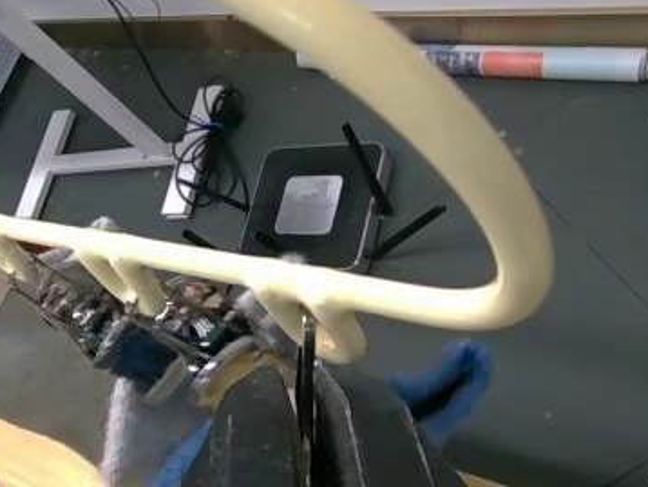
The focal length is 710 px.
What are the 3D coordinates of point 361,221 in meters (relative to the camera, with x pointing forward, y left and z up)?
(1.140, -0.056, 0.032)

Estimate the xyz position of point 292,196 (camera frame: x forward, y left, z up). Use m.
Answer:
(1.224, 0.056, 0.078)

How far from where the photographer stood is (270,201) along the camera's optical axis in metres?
1.24

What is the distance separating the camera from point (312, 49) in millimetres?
69

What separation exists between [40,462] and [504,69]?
1011 mm

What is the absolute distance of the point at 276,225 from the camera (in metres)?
1.21

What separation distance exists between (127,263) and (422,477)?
0.06 m

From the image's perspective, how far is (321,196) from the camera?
1195 mm

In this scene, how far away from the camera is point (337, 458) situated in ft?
0.25

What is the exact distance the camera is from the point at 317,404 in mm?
86

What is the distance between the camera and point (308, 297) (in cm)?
9.5

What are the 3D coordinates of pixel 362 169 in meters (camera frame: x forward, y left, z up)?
(1.109, -0.056, 0.111)

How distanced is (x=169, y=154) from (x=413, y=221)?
557mm

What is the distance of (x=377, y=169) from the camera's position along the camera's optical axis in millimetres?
1174

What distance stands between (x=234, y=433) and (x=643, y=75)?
1201 millimetres

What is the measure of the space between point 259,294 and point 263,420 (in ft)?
0.08

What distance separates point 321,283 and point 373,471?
0.101 ft

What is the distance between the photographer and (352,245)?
112.7cm
